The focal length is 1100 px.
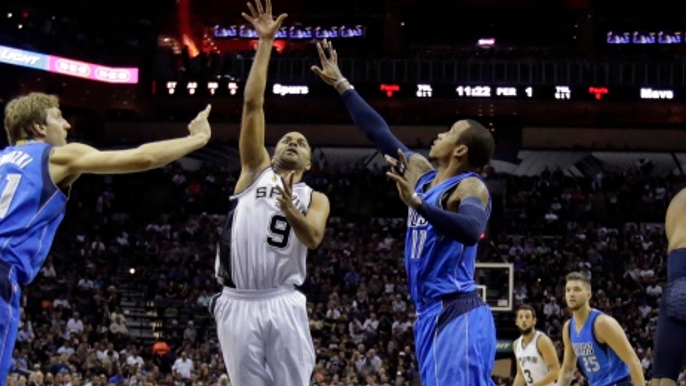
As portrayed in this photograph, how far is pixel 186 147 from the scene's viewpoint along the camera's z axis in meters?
5.54

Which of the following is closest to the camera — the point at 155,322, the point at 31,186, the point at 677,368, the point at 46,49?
the point at 677,368

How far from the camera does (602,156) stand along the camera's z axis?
36.3 m

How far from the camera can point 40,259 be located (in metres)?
5.53

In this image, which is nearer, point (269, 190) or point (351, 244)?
point (269, 190)

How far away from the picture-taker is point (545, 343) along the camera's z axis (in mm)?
11846

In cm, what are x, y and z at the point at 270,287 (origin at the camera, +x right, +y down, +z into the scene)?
(-45, 59, 681)

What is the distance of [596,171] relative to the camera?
3589cm

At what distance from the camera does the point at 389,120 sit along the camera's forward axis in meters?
37.6

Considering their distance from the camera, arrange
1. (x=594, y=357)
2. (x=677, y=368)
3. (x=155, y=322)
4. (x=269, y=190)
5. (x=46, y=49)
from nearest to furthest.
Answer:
(x=677, y=368)
(x=269, y=190)
(x=594, y=357)
(x=155, y=322)
(x=46, y=49)

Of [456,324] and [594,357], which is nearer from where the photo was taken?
[456,324]

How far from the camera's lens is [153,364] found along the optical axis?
911 inches

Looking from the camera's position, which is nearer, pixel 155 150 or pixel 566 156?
pixel 155 150

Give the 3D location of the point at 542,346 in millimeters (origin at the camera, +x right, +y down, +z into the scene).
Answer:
(2137, 1645, 11861)

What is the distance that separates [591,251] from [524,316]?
18335 millimetres

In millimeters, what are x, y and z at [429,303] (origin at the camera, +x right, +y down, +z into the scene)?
(472, 602, 5998)

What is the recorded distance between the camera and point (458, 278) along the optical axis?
236 inches

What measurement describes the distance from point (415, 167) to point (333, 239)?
23601mm

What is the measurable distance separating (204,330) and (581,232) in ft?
38.5

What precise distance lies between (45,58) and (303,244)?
28.1 metres

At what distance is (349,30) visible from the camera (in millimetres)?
40068

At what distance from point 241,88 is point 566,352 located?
26303 millimetres

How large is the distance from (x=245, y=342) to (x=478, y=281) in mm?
15972
